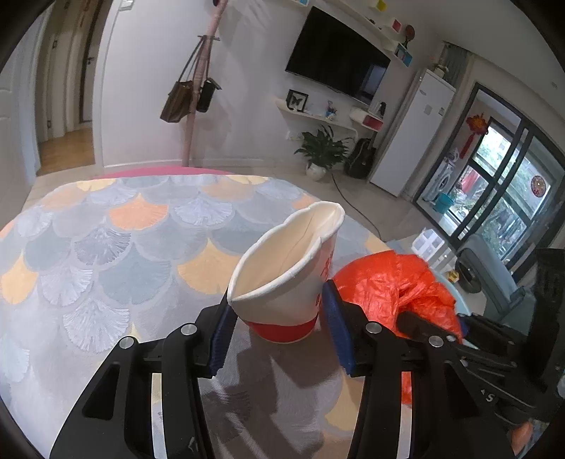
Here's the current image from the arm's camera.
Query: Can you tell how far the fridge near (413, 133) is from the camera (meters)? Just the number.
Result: 2.017
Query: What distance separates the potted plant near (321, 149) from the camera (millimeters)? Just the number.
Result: 1813
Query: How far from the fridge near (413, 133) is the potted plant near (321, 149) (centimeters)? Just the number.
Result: 127.2
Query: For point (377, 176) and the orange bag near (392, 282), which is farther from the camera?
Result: point (377, 176)
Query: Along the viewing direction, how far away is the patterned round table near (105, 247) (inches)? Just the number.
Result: 5.2
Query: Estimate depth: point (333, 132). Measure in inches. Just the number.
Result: 79.5
